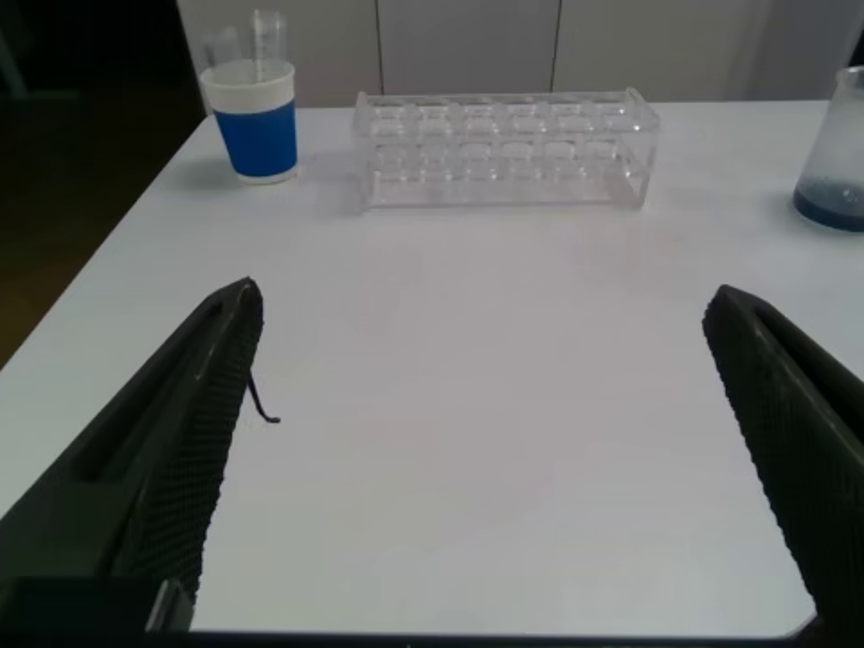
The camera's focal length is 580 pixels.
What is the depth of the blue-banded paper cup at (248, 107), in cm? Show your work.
True span ~ 10.2 cm
Opposite edges: (247, 60), (250, 182)
Apparent span = sqrt((250 - 247)**2 + (182 - 60)**2) = 122 px
Depth = focal length * true span / apparent span = 580 * 10.2 / 122 = 48.5 cm
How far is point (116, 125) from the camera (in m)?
2.568
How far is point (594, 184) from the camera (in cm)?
48.1
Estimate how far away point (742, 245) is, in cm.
44.0
